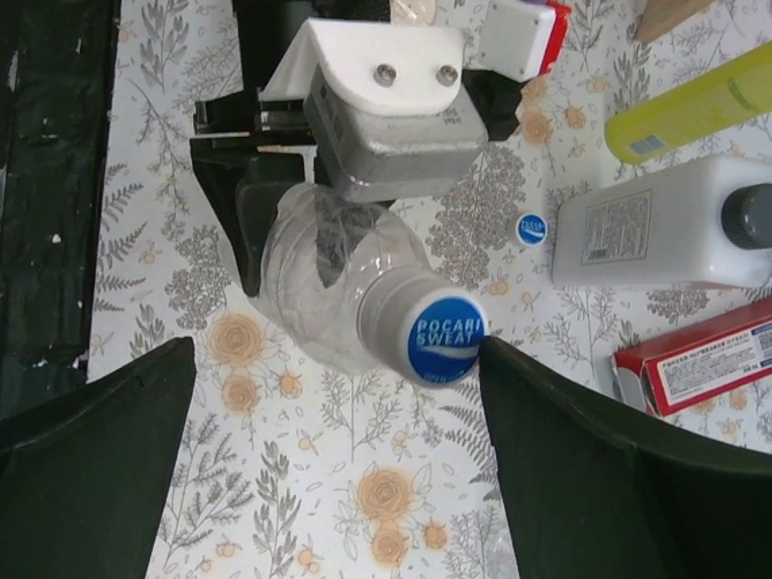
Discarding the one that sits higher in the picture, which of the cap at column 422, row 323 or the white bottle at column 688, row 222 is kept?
the cap

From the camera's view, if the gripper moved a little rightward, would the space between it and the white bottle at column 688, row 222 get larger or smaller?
smaller

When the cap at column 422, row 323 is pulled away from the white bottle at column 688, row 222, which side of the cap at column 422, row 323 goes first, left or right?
left

